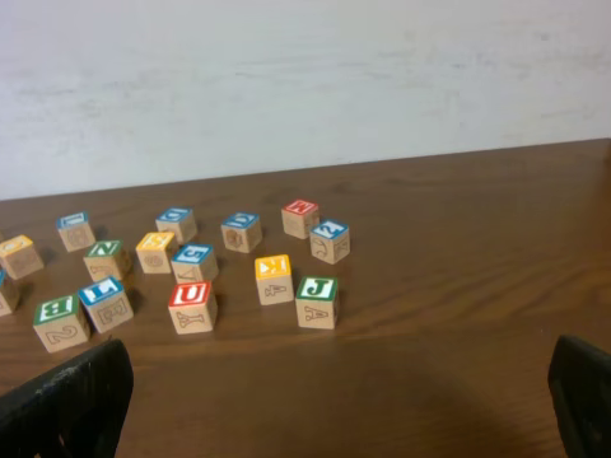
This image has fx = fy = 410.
**Question:** State the lateral offset of the yellow-faced cube at column 157, row 246 with respect to the gripper tips.
**Answer:** From here, 17.2 cm to the left.

**Question:** How far forward along the gripper's pointing direction does the yellow-faced cube at column 157, row 246 sit relative to the gripper's fingertips?
**Answer:** Approx. 28.2 cm.

